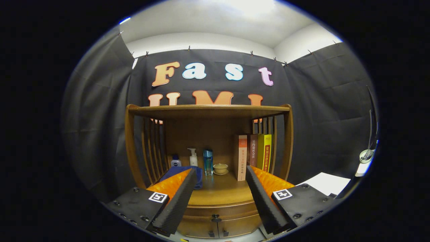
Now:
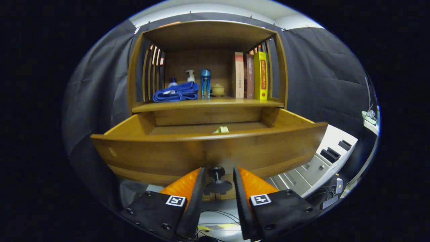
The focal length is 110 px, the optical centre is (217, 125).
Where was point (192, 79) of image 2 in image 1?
[195, 159]
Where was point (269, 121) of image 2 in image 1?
hidden
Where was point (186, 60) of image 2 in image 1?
[187, 133]
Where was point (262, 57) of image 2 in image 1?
[267, 142]
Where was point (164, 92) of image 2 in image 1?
hidden
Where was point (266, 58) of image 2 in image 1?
[271, 142]
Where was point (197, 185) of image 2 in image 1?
on the gripper
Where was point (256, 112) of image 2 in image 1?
hidden
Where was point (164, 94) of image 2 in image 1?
hidden
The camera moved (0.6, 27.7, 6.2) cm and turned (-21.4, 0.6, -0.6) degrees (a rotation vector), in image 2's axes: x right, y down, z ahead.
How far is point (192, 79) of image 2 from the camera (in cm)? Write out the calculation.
Same point in image 1: (195, 159)
Lens distortion: too large to triangulate
Depth by eye ≈ 56.3 cm
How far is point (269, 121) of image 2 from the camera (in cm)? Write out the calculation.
Same point in image 1: hidden, so can't triangulate
Depth by eye ≈ 42.8 cm
